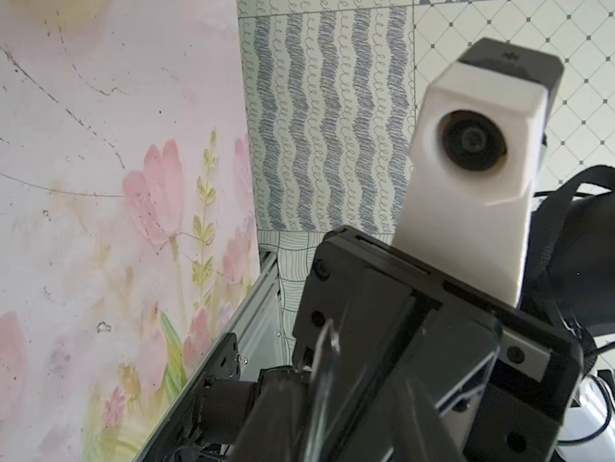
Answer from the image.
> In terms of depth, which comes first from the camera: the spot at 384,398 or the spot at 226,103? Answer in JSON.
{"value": "spot at 384,398"}
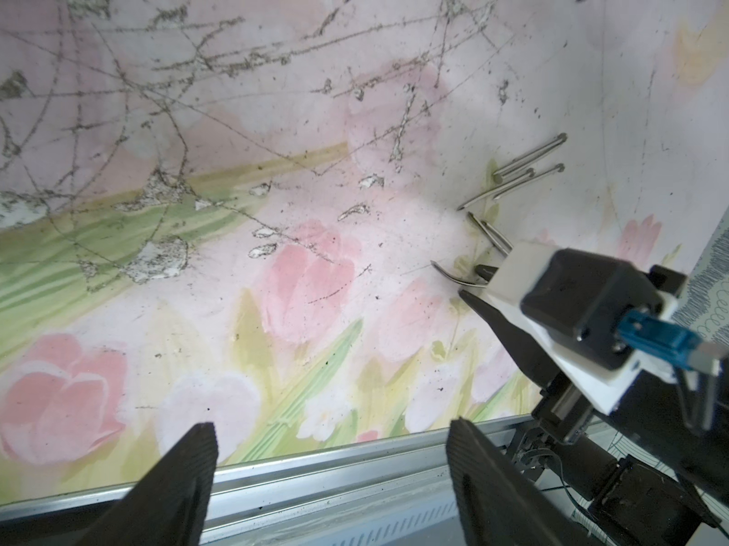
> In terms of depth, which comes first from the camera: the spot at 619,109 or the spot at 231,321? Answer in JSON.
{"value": "spot at 231,321"}
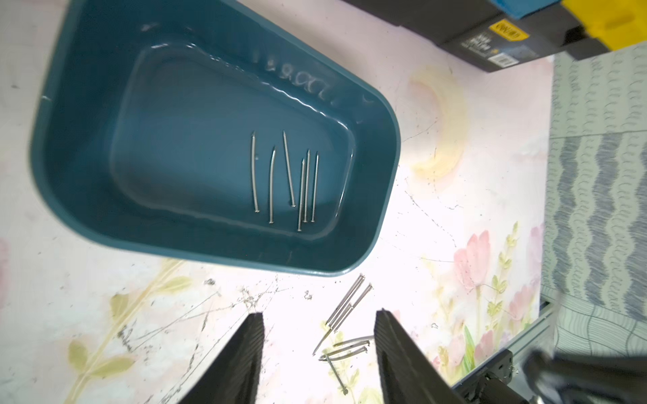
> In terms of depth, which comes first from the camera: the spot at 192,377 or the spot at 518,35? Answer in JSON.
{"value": "spot at 192,377"}
